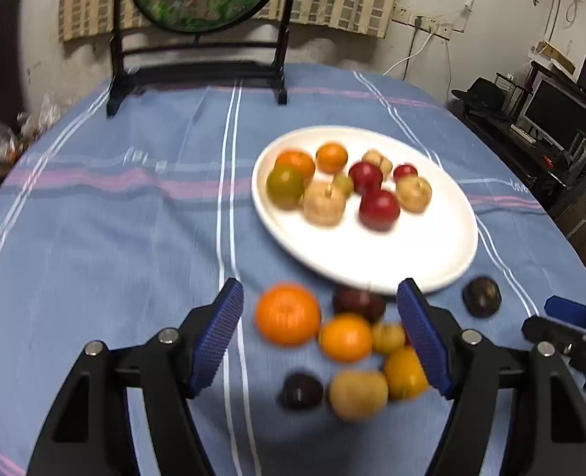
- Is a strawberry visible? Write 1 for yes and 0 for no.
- 0
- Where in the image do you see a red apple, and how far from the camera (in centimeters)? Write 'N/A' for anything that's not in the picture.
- 379,208, 25.5 centimeters
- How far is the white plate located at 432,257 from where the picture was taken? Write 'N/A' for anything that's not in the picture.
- 26.1 centimeters
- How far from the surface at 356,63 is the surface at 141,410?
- 132.0 centimeters
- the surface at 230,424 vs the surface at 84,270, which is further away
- The surface at 84,270
